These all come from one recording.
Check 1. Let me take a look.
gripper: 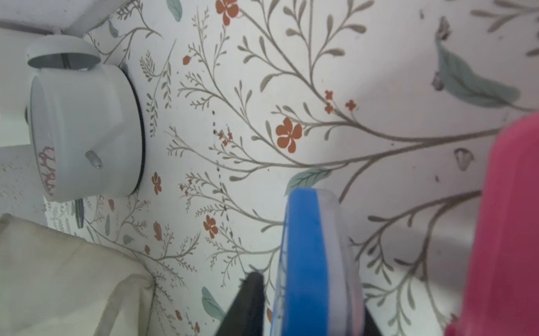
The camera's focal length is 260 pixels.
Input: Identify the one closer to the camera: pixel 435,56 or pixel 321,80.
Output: Pixel 435,56, I think.
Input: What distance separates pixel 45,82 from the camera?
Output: 213 millimetres.
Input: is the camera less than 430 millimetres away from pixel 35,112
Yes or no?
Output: yes
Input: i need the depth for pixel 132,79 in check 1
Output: Somewhere near 236 millimetres.
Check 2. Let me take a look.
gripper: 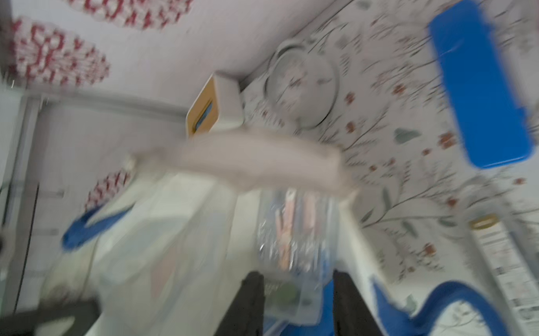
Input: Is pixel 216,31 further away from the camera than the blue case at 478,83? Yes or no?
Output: yes
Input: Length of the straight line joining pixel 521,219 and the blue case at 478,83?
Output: It's about 121 millimetres.
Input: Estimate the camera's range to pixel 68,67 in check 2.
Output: I'd say 581 millimetres.
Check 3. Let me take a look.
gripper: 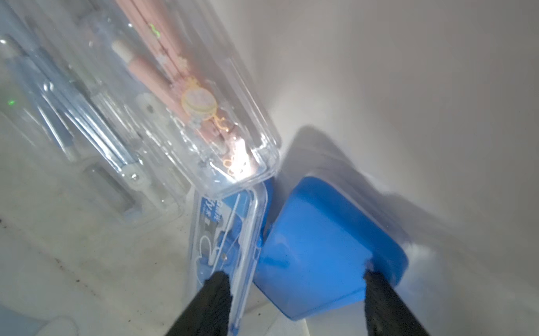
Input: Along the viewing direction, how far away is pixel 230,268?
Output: Depth: 154 millimetres.
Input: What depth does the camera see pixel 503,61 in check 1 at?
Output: About 68 millimetres from the camera.
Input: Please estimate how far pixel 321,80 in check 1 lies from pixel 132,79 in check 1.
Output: Just about 192 millimetres.
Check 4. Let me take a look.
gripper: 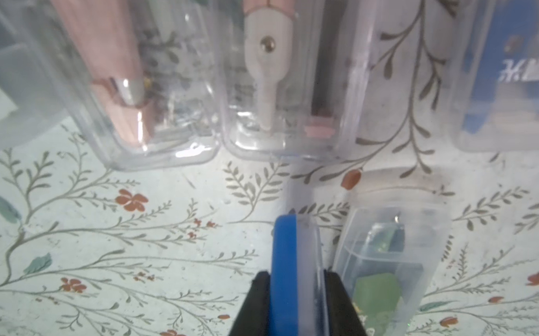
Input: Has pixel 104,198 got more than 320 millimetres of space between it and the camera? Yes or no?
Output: no
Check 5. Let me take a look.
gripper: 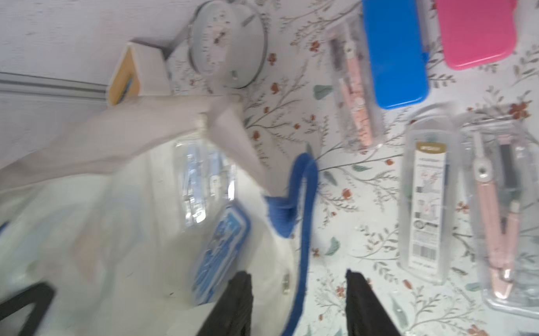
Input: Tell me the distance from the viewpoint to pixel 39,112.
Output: Around 657 millimetres.
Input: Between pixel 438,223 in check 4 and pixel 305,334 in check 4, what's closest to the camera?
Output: Going with pixel 305,334 in check 4.
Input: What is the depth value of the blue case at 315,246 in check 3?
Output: Looks like 111 millimetres.
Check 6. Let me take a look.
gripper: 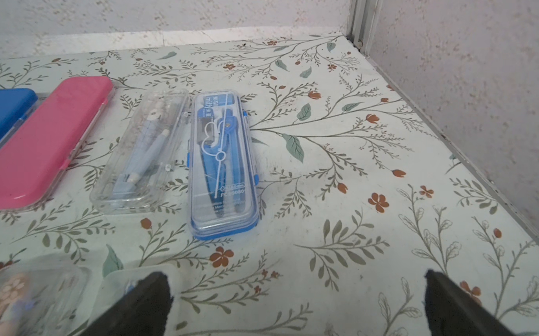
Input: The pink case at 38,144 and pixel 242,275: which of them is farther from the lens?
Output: I think the pink case at 38,144.
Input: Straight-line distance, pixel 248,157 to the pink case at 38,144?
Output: My estimate is 180 millimetres.
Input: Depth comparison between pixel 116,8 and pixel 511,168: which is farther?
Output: Pixel 116,8, I'd say.
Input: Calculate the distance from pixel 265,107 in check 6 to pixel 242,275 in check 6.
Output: Around 179 millimetres.
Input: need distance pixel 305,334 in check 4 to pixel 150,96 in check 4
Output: It comes to 84 millimetres.
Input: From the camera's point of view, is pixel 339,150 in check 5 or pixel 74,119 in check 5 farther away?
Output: Pixel 74,119 in check 5 sits farther back.
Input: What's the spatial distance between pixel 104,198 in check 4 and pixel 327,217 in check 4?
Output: About 106 millimetres, straight-line.
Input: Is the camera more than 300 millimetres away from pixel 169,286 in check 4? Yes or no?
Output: no
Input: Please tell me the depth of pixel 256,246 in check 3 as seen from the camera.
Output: Roughly 143 millimetres.
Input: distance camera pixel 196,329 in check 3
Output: Around 75 millimetres.
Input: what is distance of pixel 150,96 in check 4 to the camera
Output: Around 94 millimetres.
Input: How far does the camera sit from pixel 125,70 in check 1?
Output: Around 242 millimetres.
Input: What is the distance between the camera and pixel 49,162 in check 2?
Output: 630 millimetres from the camera.
